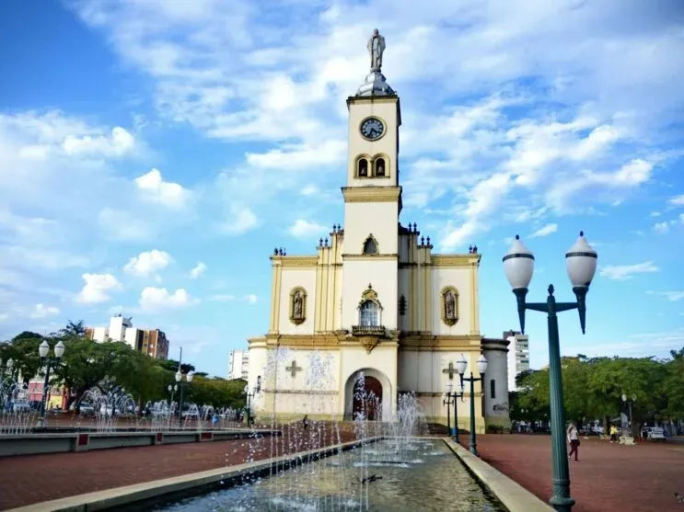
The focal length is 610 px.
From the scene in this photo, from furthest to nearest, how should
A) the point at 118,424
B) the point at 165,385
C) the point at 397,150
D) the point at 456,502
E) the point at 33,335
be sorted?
the point at 33,335 > the point at 165,385 > the point at 397,150 > the point at 118,424 > the point at 456,502

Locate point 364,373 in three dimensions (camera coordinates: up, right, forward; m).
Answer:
(-8.05, 1.51, 41.49)

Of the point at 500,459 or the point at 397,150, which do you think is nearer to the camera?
the point at 500,459

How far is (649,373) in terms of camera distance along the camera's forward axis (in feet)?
140

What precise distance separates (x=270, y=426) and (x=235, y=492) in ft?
104

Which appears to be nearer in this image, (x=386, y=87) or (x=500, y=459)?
(x=500, y=459)

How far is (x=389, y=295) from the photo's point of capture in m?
41.9

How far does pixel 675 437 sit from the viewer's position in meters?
65.2

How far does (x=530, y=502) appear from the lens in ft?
25.6

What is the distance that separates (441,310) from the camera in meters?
44.1

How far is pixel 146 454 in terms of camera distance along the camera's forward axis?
16.6m

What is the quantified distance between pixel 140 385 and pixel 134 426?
60.2 feet

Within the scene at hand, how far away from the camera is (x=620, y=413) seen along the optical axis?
45466 millimetres

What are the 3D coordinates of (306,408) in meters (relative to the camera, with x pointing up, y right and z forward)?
(-10.57, -2.48, 42.06)

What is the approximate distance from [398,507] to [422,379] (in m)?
34.9

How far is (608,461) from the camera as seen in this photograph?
20.1 m

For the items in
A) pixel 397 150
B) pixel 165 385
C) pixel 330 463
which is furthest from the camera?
pixel 165 385

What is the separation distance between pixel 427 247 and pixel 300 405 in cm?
1476

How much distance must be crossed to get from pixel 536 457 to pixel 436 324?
23.2 metres

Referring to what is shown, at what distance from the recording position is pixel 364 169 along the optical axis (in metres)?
44.9

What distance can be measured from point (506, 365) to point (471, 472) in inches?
1362

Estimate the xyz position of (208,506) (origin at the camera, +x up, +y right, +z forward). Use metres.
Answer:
(-3.40, -1.81, 8.28)

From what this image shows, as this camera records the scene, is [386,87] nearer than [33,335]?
Yes
